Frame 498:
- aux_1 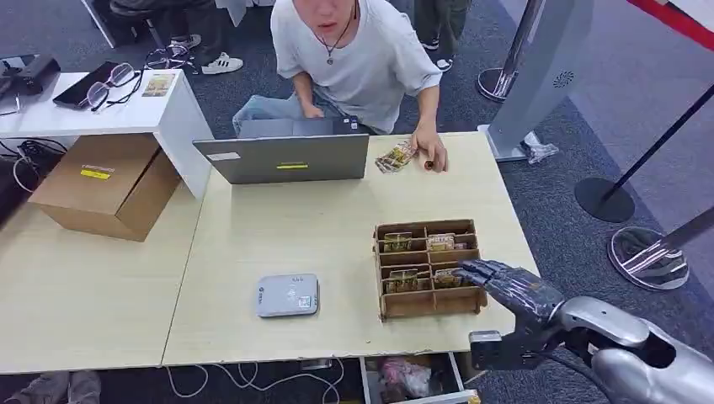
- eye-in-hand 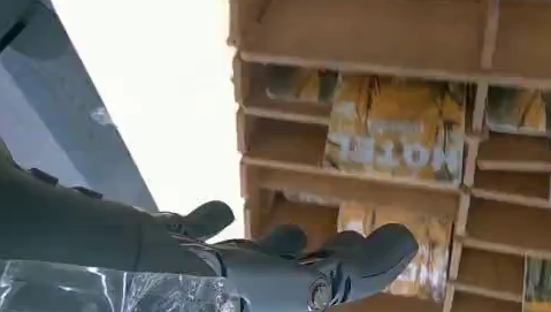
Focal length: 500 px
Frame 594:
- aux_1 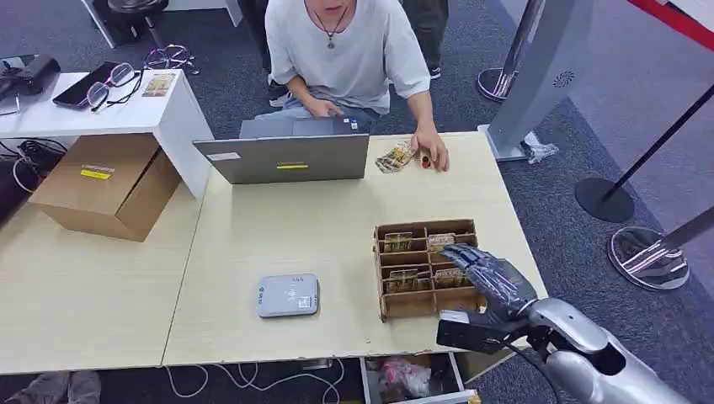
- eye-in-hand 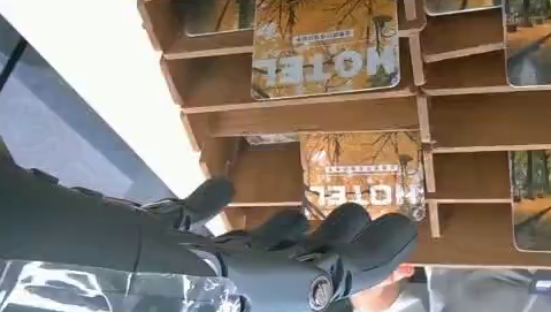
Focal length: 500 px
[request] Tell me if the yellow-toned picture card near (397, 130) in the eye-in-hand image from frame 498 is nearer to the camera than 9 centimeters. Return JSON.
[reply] {"result": false}
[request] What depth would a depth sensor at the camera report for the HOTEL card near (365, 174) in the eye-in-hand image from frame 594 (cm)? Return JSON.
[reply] {"result_cm": 22}
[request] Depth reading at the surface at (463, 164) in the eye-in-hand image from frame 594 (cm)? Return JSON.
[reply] {"result_cm": 21}
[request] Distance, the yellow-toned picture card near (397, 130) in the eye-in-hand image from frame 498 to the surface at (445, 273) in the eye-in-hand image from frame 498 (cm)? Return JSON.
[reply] {"result_cm": 8}
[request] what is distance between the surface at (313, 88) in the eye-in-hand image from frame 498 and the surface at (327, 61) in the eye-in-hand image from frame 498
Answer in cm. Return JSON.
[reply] {"result_cm": 2}
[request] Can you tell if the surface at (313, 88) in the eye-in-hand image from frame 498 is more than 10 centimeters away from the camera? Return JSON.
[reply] {"result": true}
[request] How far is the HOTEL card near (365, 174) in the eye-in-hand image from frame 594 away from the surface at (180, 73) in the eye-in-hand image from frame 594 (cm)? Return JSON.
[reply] {"result_cm": 9}
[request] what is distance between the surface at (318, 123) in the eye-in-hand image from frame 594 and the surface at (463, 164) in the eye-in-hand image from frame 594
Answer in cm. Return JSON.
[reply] {"result_cm": 6}
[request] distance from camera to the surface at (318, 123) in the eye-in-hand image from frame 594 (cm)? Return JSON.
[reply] {"result_cm": 22}
